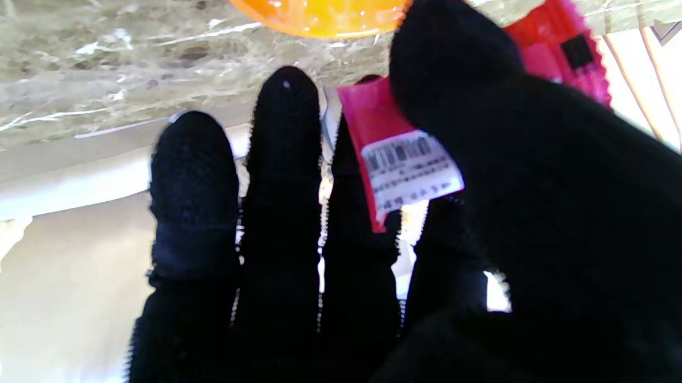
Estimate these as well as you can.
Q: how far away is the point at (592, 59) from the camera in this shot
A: about 7.5 cm
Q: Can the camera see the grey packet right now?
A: no
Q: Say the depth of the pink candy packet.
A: about 8.4 cm
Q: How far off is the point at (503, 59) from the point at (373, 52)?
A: about 30.8 cm
